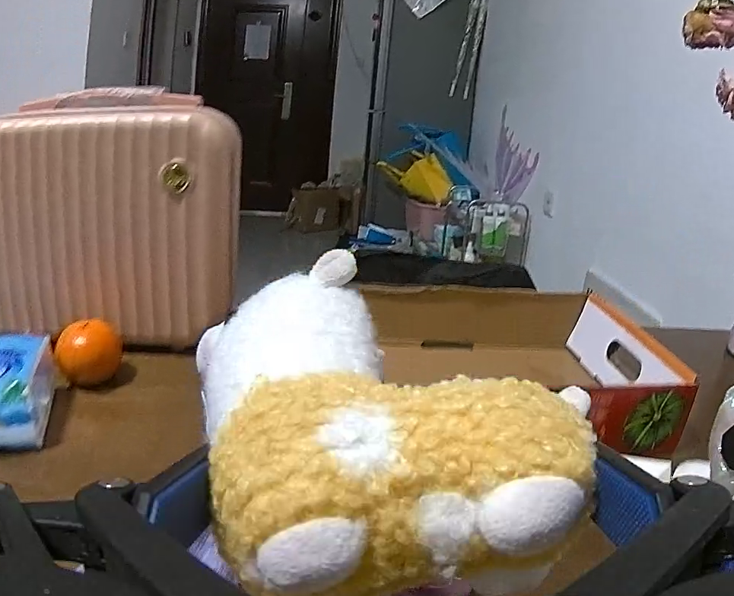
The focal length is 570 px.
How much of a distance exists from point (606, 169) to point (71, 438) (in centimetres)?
156.7

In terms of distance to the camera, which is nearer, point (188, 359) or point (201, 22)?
point (188, 359)

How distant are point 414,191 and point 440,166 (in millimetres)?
182

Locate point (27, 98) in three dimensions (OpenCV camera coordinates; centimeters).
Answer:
(-169.6, -98.9, 233.7)

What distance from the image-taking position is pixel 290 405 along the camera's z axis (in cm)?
12.7

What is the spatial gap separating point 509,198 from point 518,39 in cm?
73.6

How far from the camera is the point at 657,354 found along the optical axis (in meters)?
0.477

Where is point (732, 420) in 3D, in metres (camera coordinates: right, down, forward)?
(0.146, 0.049, 0.191)

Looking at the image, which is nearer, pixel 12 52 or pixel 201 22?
pixel 12 52

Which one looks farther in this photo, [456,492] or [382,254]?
[382,254]

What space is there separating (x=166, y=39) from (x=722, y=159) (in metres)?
3.819

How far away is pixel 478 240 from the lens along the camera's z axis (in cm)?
208.8

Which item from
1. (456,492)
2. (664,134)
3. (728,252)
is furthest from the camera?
(664,134)

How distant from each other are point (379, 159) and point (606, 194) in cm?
170.8

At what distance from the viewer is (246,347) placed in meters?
0.157

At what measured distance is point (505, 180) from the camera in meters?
2.441

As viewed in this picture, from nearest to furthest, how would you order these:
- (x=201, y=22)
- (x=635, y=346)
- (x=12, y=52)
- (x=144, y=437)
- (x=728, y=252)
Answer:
(x=144, y=437), (x=635, y=346), (x=728, y=252), (x=12, y=52), (x=201, y=22)

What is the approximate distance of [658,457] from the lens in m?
0.433

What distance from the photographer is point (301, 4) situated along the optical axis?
4.343m

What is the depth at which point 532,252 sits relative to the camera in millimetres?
2140

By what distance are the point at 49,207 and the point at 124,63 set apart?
9.612ft

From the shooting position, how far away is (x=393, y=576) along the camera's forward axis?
106 mm

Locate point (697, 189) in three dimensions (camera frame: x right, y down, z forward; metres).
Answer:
(0.737, -0.249, 1.111)
